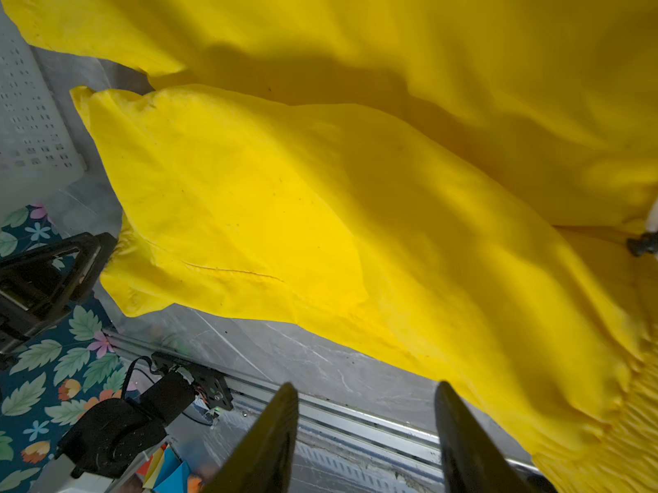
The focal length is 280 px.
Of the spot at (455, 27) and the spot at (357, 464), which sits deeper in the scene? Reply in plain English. The spot at (357, 464).
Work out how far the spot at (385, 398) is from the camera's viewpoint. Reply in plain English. 28.2 centimetres.
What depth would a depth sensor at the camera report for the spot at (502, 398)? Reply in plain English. The depth is 11.9 centimetres.
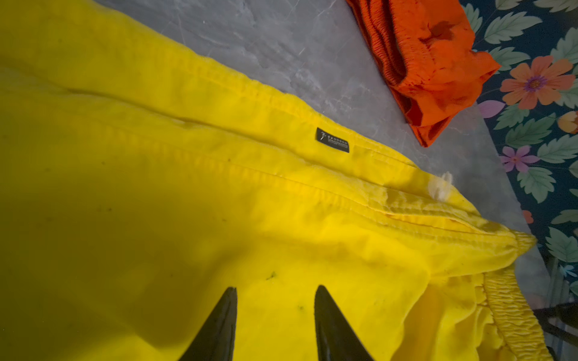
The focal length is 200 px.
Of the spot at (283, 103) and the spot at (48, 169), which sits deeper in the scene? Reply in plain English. The spot at (283, 103).
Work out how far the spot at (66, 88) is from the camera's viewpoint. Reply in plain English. 11.4 centimetres.
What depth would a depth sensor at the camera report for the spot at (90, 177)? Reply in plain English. The depth is 10.7 centimetres.
